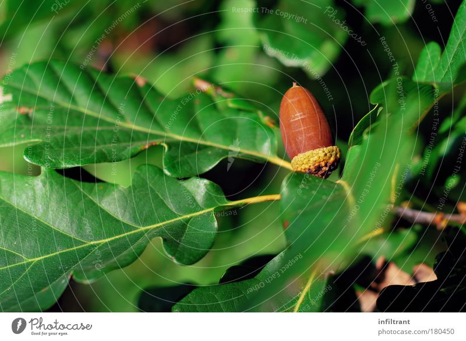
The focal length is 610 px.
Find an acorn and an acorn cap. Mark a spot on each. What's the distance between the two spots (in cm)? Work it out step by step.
Acorn: pixel (307, 133), depth ≈ 19.1 cm
Acorn cap: pixel (317, 161), depth ≈ 19.2 cm
Offset across the image ≈ 0.9 cm
Depth offset = 19.2 - 19.1 = 0.1 cm
Distance = √(offset across the image² + depth offset²) = √(0.9² + 0.1²) = 0.9 cm
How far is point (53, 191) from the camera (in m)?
0.205
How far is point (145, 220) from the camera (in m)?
0.205
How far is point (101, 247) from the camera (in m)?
0.200
